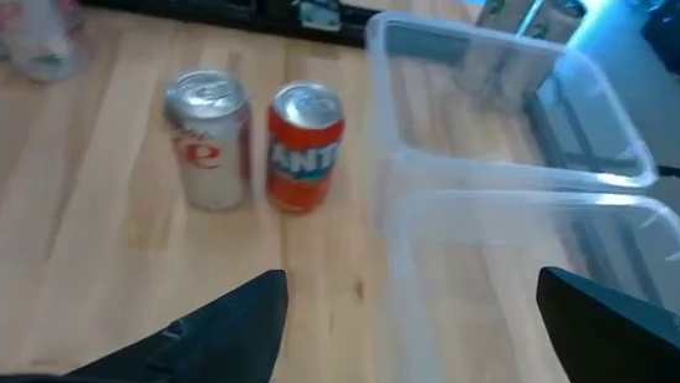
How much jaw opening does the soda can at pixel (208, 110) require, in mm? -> 59 mm.
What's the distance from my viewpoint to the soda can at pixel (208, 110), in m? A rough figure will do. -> 0.30 m.
